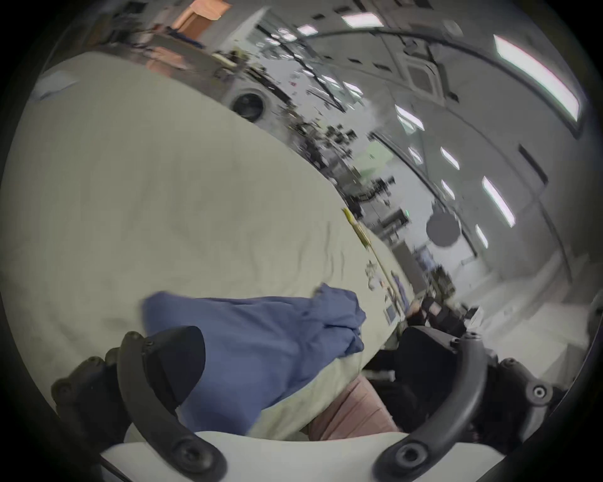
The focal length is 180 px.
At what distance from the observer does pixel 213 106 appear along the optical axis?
56.9 cm

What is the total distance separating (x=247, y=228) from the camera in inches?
13.38

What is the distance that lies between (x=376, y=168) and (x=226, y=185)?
18.371ft

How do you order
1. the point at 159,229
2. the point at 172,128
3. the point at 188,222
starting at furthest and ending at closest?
the point at 172,128
the point at 188,222
the point at 159,229

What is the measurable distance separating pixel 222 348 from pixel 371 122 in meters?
8.290

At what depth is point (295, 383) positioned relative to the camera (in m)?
0.211

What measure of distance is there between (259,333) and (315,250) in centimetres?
32.3

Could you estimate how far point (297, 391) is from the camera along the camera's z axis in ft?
0.723

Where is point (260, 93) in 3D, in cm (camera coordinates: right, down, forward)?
(-40.4, -143.8, 130.8)

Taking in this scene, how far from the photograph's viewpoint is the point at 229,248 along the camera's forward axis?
0.278 meters

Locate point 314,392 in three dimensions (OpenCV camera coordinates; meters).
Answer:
(0.022, 0.264, 0.238)

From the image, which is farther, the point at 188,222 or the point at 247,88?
the point at 247,88

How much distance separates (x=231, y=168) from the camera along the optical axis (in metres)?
0.411

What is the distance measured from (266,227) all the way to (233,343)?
0.845 ft

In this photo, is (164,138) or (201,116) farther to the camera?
(201,116)

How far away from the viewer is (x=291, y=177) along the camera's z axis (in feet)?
2.347

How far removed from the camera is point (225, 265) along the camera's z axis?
254 millimetres

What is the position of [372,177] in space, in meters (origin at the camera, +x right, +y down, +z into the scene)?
(2.202, -2.000, 5.058)

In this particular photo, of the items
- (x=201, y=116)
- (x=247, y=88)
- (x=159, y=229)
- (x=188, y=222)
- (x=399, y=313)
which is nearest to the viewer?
(x=159, y=229)

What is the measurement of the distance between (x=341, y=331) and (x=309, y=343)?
8.9cm

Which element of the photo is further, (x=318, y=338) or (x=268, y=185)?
(x=268, y=185)

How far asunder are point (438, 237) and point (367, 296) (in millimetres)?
3468

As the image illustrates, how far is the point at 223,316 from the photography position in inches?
7.64
